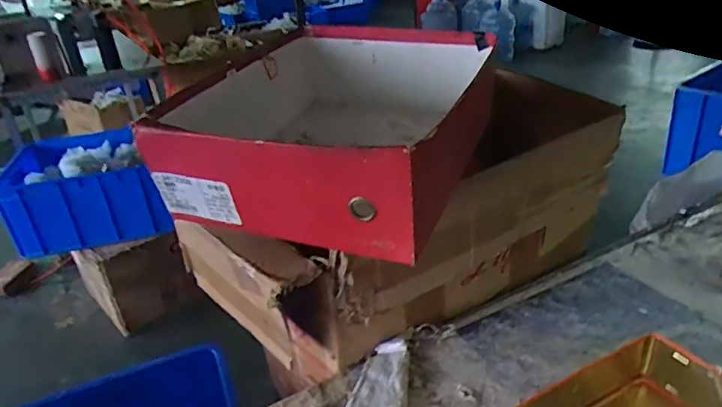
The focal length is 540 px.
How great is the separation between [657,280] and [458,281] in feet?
0.923

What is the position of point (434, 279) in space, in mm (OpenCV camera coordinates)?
(85, 88, 622)

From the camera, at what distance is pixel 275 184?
47.2 centimetres

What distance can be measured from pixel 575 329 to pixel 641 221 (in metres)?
0.399

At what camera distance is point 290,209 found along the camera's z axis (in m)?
0.496

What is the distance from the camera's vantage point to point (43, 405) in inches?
37.26

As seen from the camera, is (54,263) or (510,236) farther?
(54,263)

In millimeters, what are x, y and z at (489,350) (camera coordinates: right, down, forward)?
(151, 172, 629)

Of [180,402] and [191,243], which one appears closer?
[191,243]

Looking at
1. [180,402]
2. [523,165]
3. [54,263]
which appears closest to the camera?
[523,165]

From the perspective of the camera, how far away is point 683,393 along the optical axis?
53.2cm

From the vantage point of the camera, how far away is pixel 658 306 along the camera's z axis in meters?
0.677

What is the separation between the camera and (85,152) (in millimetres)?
2145

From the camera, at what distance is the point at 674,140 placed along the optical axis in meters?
1.381

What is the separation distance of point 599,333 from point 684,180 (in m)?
0.599

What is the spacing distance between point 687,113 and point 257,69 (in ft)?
3.814

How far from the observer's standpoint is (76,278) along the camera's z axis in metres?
2.364

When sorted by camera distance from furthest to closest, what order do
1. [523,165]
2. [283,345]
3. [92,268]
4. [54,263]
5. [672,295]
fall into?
[54,263] → [92,268] → [672,295] → [523,165] → [283,345]

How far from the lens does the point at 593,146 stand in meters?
0.696

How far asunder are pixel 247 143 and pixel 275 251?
0.171 meters

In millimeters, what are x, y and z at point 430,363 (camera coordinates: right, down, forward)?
(80, 185, 620)

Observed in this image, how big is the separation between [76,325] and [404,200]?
80.63 inches
